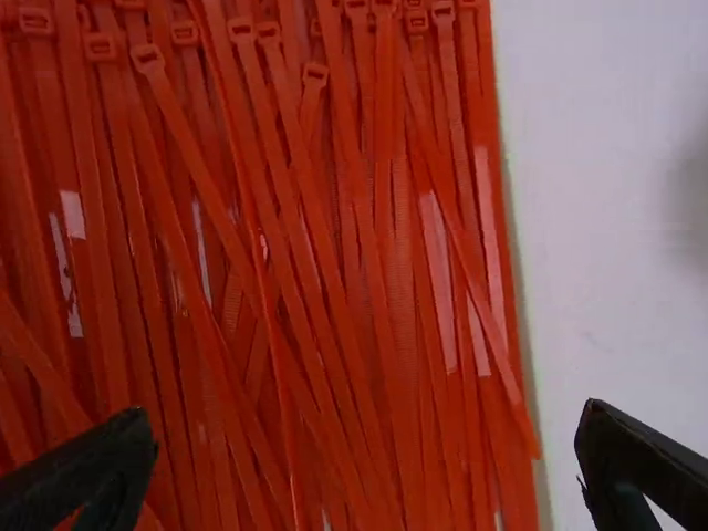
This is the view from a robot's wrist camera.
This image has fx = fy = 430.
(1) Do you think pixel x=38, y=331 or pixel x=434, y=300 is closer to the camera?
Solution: pixel x=38, y=331
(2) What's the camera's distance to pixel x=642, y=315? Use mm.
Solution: 211
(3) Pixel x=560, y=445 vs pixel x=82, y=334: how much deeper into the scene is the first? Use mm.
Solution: 56
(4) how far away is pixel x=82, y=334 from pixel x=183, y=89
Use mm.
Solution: 91
